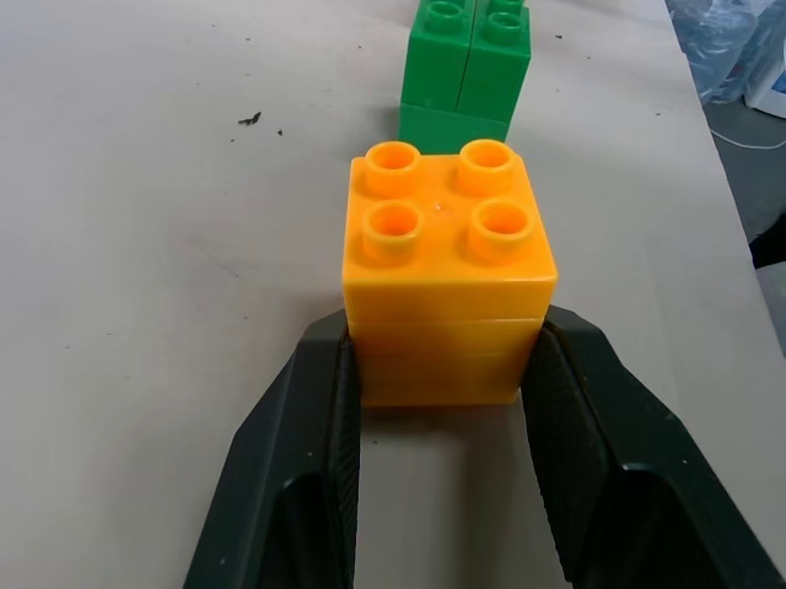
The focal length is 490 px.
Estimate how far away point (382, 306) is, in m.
0.08
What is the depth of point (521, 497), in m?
0.09
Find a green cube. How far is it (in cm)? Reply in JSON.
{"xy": [440, 36], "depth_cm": 11.9}
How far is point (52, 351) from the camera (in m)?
0.10
